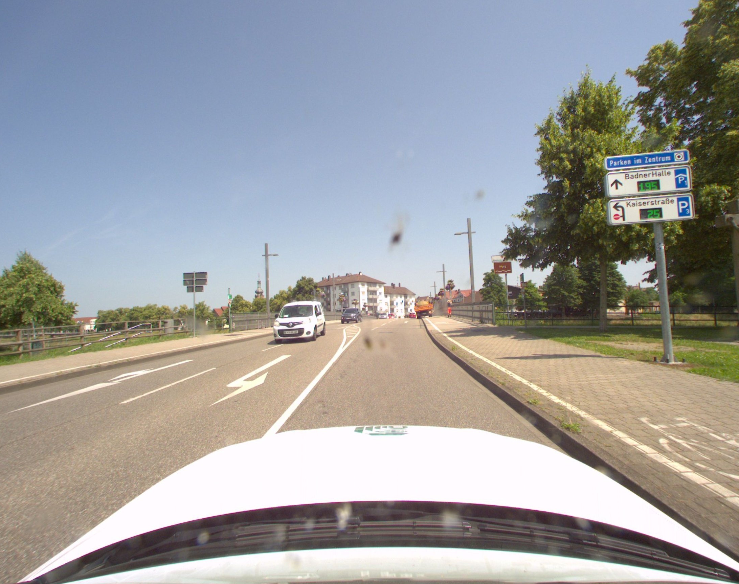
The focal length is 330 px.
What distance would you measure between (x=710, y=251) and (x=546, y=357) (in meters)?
11.5

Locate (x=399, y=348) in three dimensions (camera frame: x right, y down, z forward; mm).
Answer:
(989, 1852, 10829)

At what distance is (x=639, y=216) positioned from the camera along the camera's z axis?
20.9 ft

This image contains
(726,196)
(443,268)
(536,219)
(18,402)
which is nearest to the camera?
(18,402)

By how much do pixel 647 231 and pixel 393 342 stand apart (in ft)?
28.8

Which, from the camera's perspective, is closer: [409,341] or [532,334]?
[532,334]

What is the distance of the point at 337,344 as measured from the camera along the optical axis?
40.0 ft

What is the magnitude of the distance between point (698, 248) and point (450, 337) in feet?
35.1

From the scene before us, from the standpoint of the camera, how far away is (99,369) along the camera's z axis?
9.31 meters

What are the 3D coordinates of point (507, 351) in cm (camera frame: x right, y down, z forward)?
(353, 151, 827)

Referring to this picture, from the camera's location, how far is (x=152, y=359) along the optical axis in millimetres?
11216

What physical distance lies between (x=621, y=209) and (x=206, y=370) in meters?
9.80

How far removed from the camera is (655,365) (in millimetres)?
5730

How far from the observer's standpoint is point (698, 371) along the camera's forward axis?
17.0 ft

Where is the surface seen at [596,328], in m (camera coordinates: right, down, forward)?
(9.14, 1.43, 12.97)

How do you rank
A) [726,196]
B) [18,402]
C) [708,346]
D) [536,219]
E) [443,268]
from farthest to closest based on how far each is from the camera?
[443,268]
[536,219]
[726,196]
[708,346]
[18,402]

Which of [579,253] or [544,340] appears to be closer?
[544,340]

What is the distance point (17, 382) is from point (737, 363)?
14.4m

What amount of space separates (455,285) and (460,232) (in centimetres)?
1447

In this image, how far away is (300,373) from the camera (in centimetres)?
711

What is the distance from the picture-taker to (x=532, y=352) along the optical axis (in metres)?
7.95

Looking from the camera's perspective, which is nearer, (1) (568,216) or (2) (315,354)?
(2) (315,354)

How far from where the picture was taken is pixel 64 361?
10367mm
